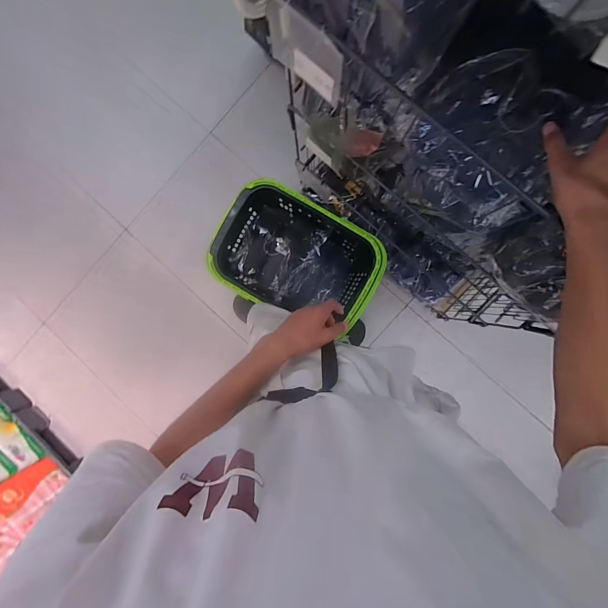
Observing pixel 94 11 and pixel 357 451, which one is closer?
pixel 357 451

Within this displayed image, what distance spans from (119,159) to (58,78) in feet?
1.697

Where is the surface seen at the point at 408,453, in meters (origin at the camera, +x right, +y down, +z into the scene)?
(0.094, 0.136, 0.306)

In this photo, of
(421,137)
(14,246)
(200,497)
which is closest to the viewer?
(200,497)

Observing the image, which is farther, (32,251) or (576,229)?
(32,251)

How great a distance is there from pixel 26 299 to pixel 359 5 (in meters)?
1.930

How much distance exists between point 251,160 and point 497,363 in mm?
1374

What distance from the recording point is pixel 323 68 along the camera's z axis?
0.502 m

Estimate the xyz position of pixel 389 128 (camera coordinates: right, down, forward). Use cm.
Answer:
(13.8, -28.6, 52.5)

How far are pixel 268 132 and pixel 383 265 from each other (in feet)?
2.995

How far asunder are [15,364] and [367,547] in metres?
1.958

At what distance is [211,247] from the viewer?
104.8cm

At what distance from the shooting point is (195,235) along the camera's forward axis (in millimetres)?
1632

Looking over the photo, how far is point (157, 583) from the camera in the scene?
176 millimetres

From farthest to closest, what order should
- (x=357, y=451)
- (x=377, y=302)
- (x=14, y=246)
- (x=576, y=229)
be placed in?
(x=14, y=246)
(x=377, y=302)
(x=576, y=229)
(x=357, y=451)

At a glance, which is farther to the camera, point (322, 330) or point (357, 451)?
point (322, 330)

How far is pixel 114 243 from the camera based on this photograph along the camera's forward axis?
157.4 cm

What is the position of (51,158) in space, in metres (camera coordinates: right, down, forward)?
(-1.319, -0.760, 1.596)

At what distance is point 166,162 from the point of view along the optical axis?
5.811 feet

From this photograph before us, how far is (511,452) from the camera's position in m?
1.277

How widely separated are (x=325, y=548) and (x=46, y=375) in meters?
1.873

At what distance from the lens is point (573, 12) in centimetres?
24.2

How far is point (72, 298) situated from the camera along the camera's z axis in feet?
5.218
